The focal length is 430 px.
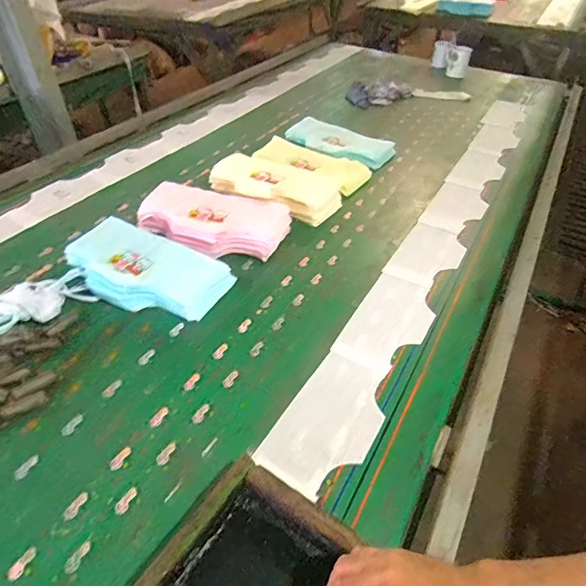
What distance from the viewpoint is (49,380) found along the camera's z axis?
69.8 cm

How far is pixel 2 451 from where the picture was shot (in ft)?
2.018

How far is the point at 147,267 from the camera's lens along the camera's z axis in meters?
0.853

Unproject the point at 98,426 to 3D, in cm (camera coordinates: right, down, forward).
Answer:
(-29.5, 20.2, 65.1)

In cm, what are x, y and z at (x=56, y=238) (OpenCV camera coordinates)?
(-56.6, -13.1, 102.5)

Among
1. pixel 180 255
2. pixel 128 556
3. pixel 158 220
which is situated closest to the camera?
pixel 128 556

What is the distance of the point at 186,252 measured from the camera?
879 millimetres

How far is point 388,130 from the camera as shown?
62.56 inches

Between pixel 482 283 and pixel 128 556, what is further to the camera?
pixel 482 283

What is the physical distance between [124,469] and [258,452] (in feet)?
0.616

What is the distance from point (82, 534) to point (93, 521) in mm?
17

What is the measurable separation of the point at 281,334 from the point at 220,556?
374 millimetres

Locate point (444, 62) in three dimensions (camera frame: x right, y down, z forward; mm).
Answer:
(752, -1143, 2131)

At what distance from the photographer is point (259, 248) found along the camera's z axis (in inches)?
37.06

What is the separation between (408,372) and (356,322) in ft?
0.444

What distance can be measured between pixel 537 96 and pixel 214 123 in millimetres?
1417

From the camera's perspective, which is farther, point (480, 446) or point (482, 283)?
point (482, 283)

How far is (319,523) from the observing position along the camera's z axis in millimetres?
515

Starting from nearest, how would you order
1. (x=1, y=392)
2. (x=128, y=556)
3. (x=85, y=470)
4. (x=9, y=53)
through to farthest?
(x=128, y=556), (x=85, y=470), (x=1, y=392), (x=9, y=53)

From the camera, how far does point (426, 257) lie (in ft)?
3.323

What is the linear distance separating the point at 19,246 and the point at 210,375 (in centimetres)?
61.4

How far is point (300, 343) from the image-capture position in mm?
779
